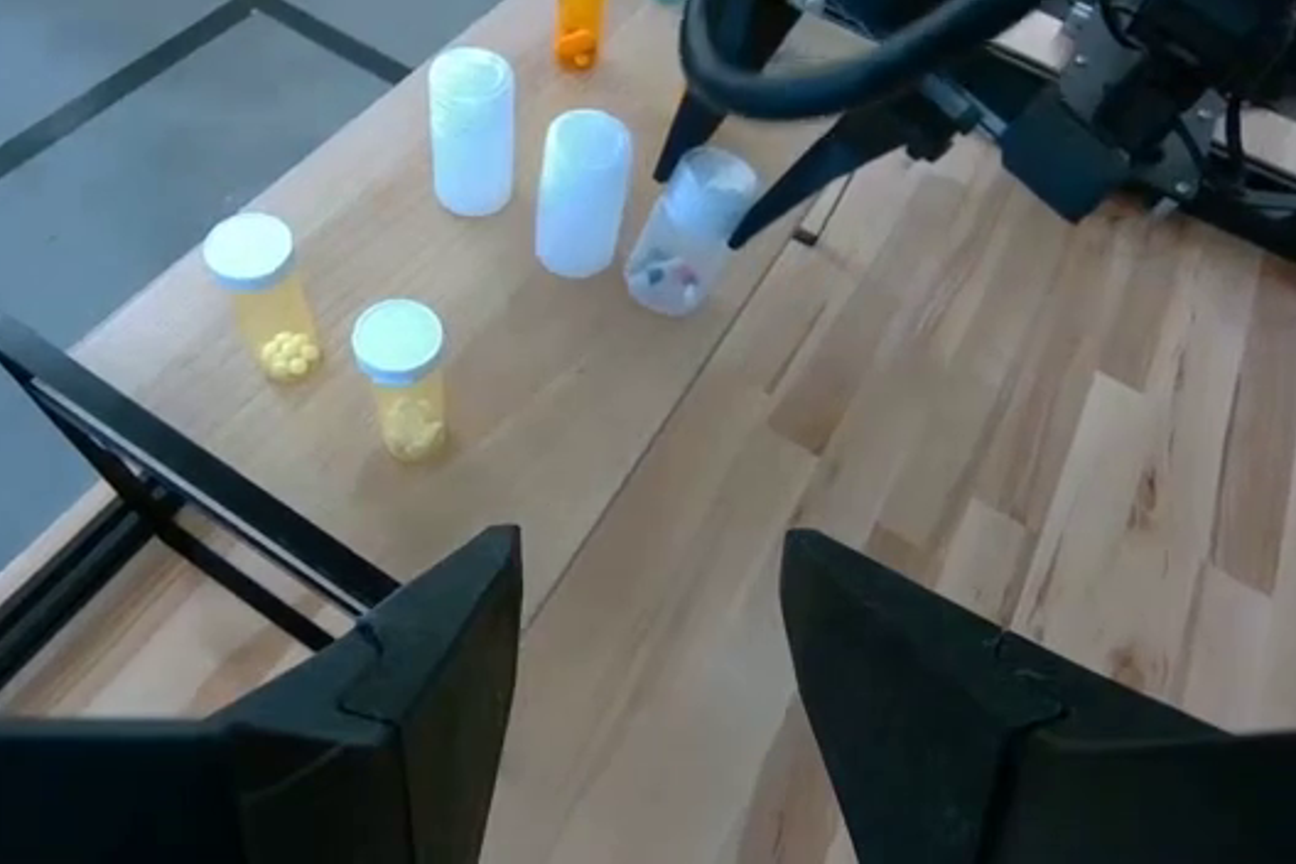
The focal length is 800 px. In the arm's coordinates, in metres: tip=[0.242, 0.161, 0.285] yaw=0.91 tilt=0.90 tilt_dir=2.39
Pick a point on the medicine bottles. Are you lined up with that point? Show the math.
Medicine bottles: pixel (398, 376)
Where the gripper would land, going straight down: (553, 808)
Offset right in the image ≈ -0.058 m
Offset up in the image ≈ 0.093 m
Image right, in the arm's axes = (cos(yaw), sin(yaw)) = (cos(0.91), sin(0.91)) = (0.614, 0.790)
Image up, in the arm's axes = (-sin(yaw), cos(yaw)) = (-0.790, 0.614)
Move = offset right * image right + offset up * image up = -0.058 * (0.614, 0.790) + 0.093 * (-0.790, 0.614) = (-0.109, 0.011) m
Target = tip + move = (0.242, 0.161) + (-0.109, 0.011) = (0.133, 0.172) m
Distance to move = sqrt((-0.109)^2 + 0.011^2) = 0.110 m
Lined up (within 0.02 m)? 0.110 >= 0.02, so no
